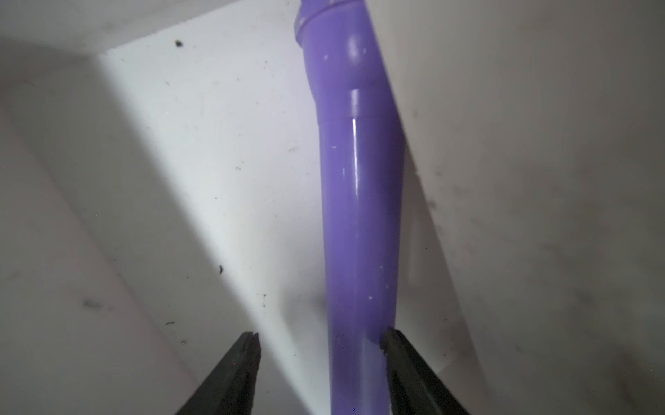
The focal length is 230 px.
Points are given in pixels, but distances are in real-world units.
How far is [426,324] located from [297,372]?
0.290 feet

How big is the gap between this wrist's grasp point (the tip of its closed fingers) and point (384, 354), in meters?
0.023

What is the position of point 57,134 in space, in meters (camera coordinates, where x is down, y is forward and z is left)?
(-0.028, 0.093, 0.106)

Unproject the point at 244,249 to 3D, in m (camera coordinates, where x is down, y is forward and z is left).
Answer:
(0.019, 0.120, 0.040)

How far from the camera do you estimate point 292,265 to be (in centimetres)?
12.8

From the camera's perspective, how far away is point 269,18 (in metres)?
0.105

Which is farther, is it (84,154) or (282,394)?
(282,394)

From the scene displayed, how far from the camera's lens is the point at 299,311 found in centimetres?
13.4

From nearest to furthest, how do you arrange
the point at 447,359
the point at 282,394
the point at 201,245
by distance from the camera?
1. the point at 201,245
2. the point at 282,394
3. the point at 447,359

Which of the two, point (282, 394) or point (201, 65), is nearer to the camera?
point (201, 65)

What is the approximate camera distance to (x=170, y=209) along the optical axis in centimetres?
10.8

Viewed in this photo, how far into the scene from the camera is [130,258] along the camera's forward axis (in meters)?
0.107

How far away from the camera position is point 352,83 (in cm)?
7.7

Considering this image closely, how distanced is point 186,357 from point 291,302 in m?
0.059

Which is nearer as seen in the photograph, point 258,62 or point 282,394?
point 258,62

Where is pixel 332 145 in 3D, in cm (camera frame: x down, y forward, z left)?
(-2.2, 8.6, -0.3)

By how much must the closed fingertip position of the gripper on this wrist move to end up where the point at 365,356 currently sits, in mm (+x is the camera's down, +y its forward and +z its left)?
(7, 4, -13)

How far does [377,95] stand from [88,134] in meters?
0.116

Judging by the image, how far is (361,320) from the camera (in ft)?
0.312

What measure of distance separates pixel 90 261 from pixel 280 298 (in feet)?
0.280

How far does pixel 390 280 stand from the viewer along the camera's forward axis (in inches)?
3.76

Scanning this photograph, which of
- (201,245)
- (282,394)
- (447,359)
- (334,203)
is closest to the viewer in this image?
(334,203)

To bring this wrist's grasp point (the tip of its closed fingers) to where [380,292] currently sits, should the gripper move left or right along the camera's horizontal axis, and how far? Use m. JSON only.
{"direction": "right", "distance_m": 0.018}

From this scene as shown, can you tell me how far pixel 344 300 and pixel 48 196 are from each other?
12.7 centimetres

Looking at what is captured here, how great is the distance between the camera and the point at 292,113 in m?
0.115

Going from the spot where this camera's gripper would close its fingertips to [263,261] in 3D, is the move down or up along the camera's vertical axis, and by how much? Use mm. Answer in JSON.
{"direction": "up", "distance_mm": 26}
